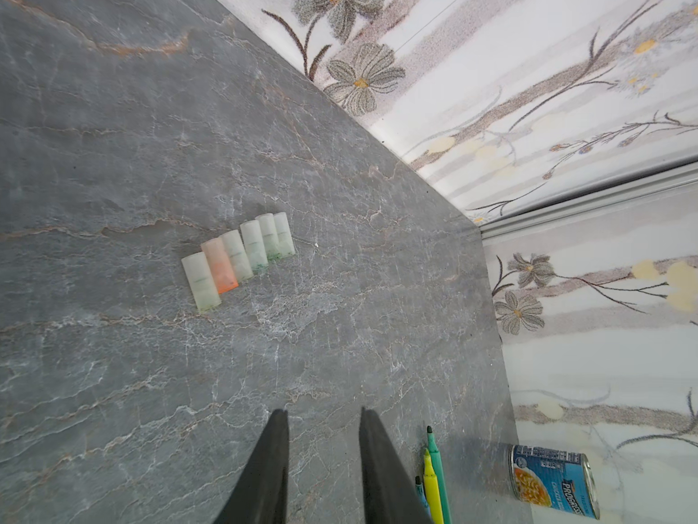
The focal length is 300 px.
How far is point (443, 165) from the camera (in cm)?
59.3
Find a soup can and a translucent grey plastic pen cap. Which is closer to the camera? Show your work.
Soup can: at (552, 477), depth ≈ 50.5 cm
Translucent grey plastic pen cap: at (282, 226), depth ≈ 26.2 cm
Comparison: 26.2 < 50.5
Closer to the camera: translucent grey plastic pen cap
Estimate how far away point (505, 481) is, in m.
0.526
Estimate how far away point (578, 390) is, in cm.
64.8
